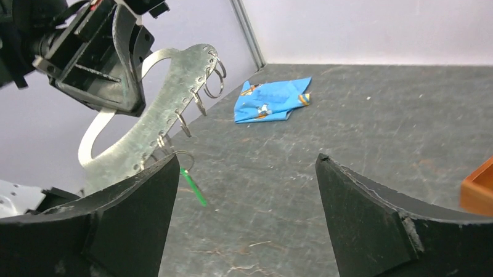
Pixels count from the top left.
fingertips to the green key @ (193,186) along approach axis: 0.173 meters
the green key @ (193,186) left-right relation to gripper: left
